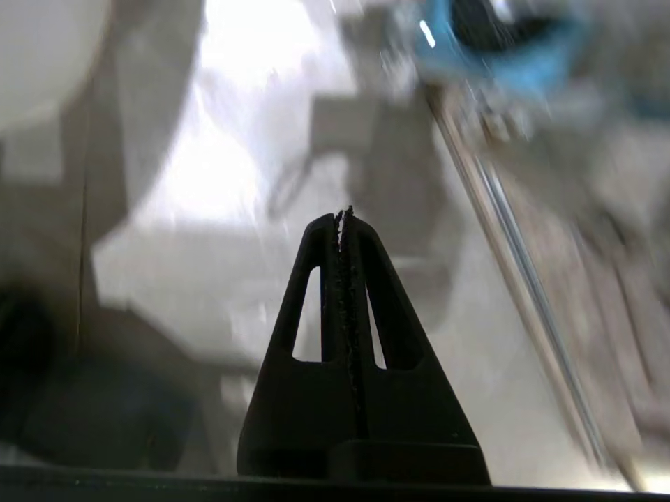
Operator: 7.7 inches — is point (509, 67) closer than that to the camera?
Robot: no
Operator: Please tell me whether point (76, 103) or the blurred blue holder @ (500, 49) is farther from the camera.
Robot: point (76, 103)
Operator: Point (644, 477) and point (125, 213): which one is nearer to the camera?
Robot: point (125, 213)
Operator: Say whether point (450, 314) is located less than 10 inches from the camera that shot this.
Robot: no
Operator: More than 8.5 inches between the camera and point (551, 236)?
Robot: yes
Operator: Let me know the depth of point (476, 141). Roughly is fine. Write numbers in words.
Robot: seventeen inches
